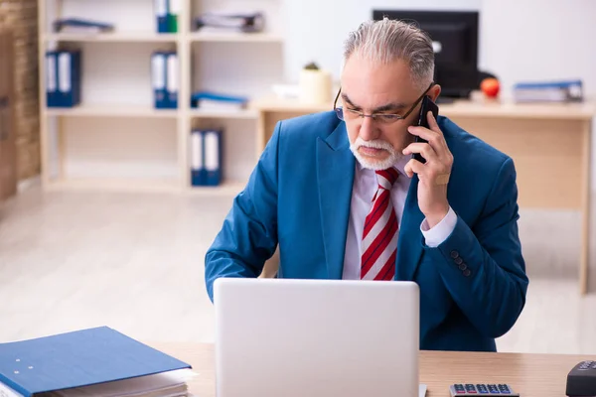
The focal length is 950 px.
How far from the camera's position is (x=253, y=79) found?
6.38 m

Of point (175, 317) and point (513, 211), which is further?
point (175, 317)

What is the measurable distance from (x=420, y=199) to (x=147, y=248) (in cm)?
331

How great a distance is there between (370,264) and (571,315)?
2.33 meters

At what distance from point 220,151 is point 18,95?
4.60 feet

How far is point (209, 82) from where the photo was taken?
6.42 metres

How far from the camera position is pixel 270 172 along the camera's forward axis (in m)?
1.94

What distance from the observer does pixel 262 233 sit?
1948 millimetres

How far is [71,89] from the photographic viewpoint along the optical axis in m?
6.22

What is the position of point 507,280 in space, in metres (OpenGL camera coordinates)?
(0.38, -0.15, -1.74)

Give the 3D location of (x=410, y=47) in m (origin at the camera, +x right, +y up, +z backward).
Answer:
(0.21, 0.28, -1.72)

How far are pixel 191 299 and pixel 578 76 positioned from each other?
3398mm

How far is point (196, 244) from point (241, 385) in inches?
143

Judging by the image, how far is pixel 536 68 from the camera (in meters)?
6.26

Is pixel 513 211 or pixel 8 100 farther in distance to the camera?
pixel 8 100

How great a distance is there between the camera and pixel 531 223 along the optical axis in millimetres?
5500

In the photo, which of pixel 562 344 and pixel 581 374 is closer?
pixel 581 374

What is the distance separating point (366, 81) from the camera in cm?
170

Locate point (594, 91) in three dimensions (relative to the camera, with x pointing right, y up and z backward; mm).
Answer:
(1942, 699, -6195)

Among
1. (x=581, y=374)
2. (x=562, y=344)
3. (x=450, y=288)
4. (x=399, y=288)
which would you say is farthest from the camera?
(x=562, y=344)

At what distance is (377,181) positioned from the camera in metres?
1.88

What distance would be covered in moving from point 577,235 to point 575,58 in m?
1.52

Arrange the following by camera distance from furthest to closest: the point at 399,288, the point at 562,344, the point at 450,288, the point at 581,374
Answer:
the point at 562,344
the point at 450,288
the point at 581,374
the point at 399,288
